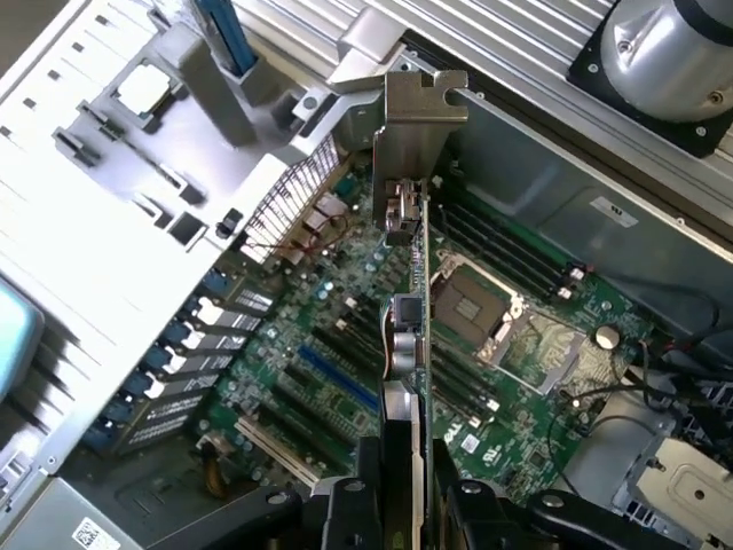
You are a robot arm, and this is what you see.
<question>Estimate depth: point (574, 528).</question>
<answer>9.0 cm.</answer>
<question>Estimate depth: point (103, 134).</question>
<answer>45.6 cm.</answer>
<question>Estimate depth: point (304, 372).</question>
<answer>40.4 cm.</answer>
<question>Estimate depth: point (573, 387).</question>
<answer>39.0 cm.</answer>
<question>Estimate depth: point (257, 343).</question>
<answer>41.2 cm.</answer>
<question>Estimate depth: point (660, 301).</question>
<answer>36.9 cm.</answer>
